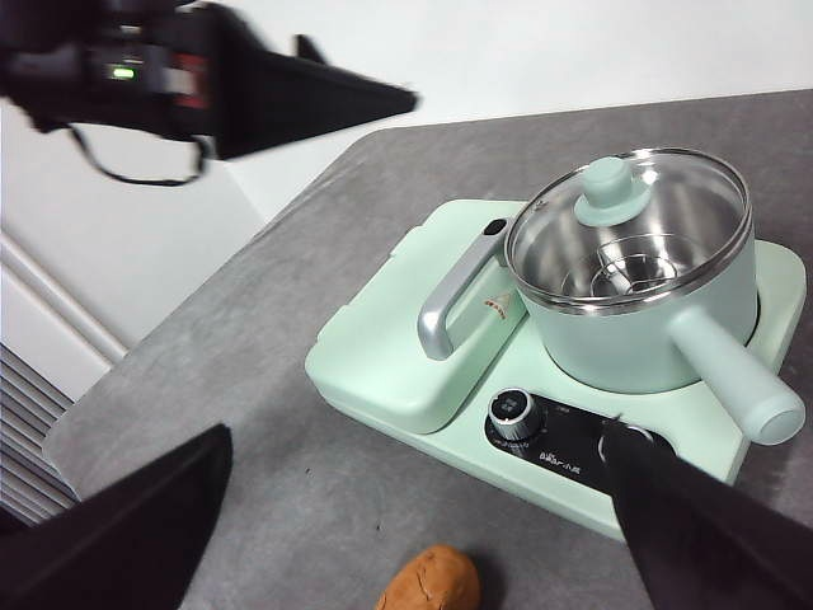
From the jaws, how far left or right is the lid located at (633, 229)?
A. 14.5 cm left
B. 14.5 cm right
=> B.
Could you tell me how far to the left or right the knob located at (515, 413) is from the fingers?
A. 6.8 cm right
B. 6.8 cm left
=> A.
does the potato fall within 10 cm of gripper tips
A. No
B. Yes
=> A.
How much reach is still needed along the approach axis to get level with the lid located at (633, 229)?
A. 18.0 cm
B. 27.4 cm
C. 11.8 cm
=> B.
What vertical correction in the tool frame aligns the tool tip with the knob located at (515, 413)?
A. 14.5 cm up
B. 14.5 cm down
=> B.
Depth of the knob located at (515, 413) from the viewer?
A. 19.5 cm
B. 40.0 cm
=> B.
